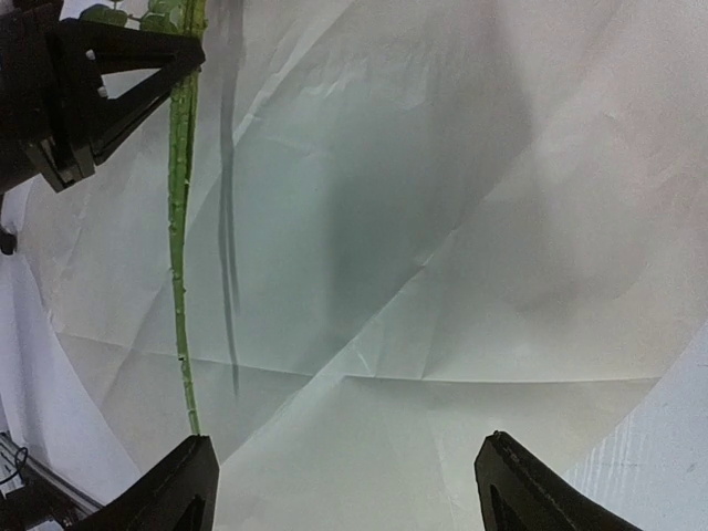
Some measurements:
**camera distance: the spot at pixel column 291, row 30 less than the spot at pixel column 539, row 419?**
No.

**how far away is the spot at pixel column 634, row 246 from the camera in this shot
Give it in centimeters. No need to be exact.**
Approx. 15 cm.

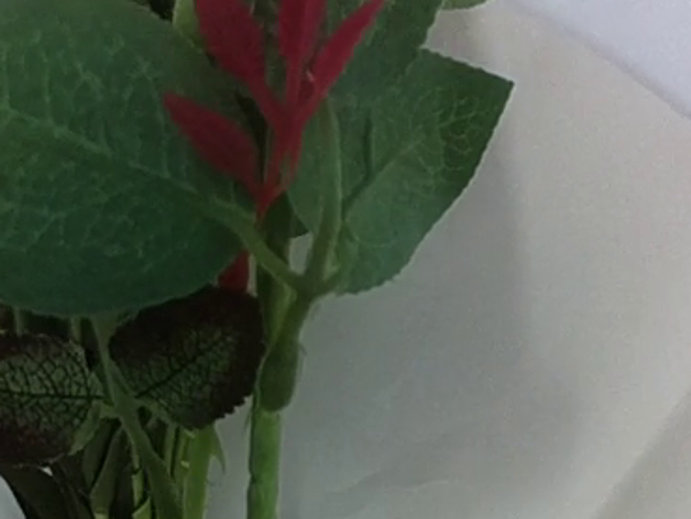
**camera distance: the spot at pixel column 38, row 229 less than the spot at pixel column 457, row 210?**
Yes.

**how far away is the spot at pixel column 577, row 223 from the camera in this shot
Give it in centimeters. No need to be exact.**
Approx. 15 cm.

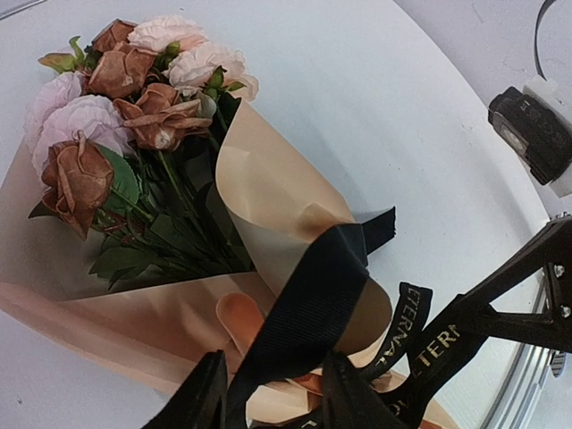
**camera distance: the spot at pixel column 228, row 64 less than the spot at pixel column 164, row 308?**
No.

**how far away is the spot at pixel column 174, row 194 from the camera in this shot
Give it in centimeters. No need to be exact.**
Approx. 18 cm.

